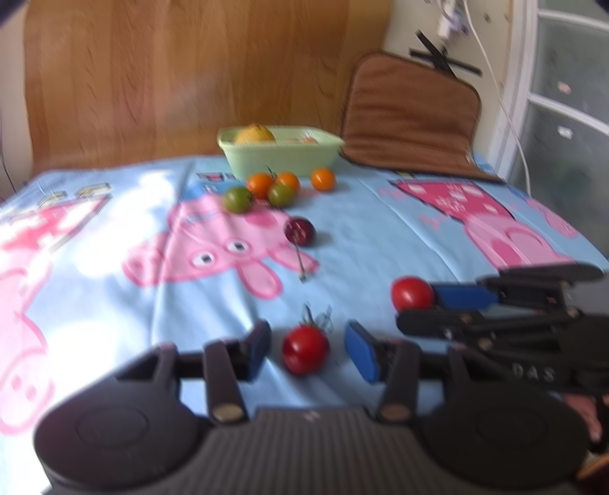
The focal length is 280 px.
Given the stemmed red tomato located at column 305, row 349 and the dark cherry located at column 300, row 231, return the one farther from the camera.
dark cherry
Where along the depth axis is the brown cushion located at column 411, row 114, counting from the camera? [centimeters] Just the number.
54.0
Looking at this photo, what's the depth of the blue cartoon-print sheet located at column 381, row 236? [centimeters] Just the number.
26.7
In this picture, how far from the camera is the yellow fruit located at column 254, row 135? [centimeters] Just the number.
37.9
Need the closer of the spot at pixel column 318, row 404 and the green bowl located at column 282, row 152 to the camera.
spot at pixel column 318, row 404
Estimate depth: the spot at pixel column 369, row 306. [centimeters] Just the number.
19.2
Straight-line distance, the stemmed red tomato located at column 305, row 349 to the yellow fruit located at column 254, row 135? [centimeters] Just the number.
34.1
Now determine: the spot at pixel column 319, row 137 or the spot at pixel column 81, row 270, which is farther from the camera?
spot at pixel column 319, row 137
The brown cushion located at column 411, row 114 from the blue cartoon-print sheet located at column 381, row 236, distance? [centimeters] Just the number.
43.4
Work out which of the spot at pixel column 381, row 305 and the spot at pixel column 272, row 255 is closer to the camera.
spot at pixel column 381, row 305
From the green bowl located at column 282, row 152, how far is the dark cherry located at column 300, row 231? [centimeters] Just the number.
15.9
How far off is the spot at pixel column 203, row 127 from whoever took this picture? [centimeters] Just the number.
47.6
